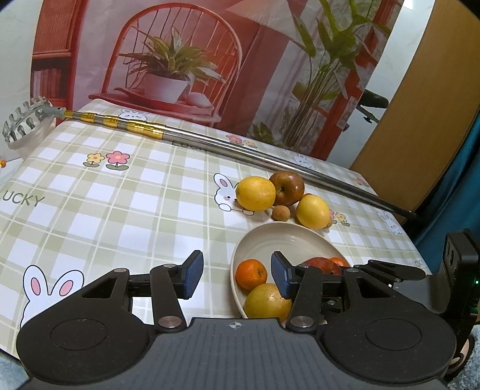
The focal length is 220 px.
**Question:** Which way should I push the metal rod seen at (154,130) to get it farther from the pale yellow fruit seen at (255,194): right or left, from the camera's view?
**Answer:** left

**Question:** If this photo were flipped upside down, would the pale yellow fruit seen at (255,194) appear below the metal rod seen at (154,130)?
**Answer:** no

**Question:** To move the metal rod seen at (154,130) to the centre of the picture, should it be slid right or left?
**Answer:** right

